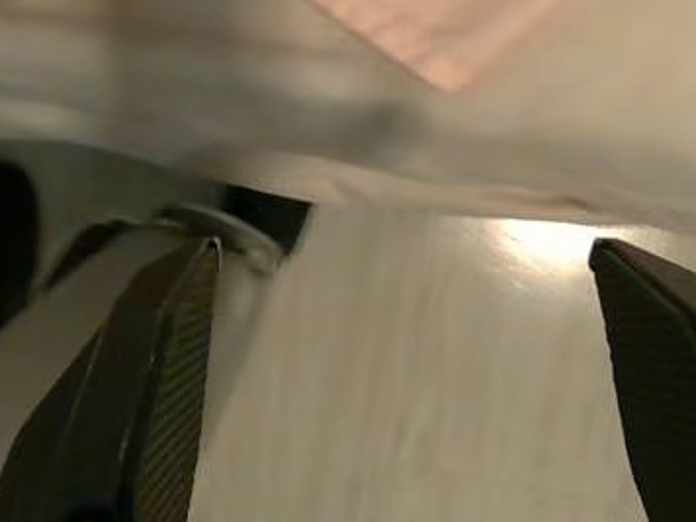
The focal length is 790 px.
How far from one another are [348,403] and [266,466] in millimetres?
89

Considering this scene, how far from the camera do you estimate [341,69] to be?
0.588ft

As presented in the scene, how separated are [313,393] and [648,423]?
599 mm

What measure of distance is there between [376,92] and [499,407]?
1.737 feet

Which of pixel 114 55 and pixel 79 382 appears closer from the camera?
pixel 79 382

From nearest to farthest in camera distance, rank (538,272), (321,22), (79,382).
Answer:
(79,382) < (321,22) < (538,272)

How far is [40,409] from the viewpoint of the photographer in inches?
3.11

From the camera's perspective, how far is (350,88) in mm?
183

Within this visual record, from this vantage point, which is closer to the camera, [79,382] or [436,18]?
[79,382]

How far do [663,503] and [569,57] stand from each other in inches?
4.51

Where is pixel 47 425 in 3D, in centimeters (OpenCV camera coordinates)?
(-2.9, 1.5, 7.7)

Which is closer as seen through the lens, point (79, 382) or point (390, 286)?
point (79, 382)

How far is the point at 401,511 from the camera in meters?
0.696

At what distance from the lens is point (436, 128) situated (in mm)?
188

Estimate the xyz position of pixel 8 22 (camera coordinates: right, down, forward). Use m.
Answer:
(-0.077, -0.054, 0.174)

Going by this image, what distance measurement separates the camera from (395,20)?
6.75 inches

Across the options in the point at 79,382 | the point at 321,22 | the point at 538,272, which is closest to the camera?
the point at 79,382

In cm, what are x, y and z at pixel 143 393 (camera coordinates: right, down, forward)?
(-2.0, 1.3, 8.0)

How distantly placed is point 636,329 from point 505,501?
2.049 feet

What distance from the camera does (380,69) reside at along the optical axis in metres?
0.177

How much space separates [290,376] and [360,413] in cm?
6.9

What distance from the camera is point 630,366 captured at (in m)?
0.103

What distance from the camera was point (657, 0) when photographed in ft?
0.576
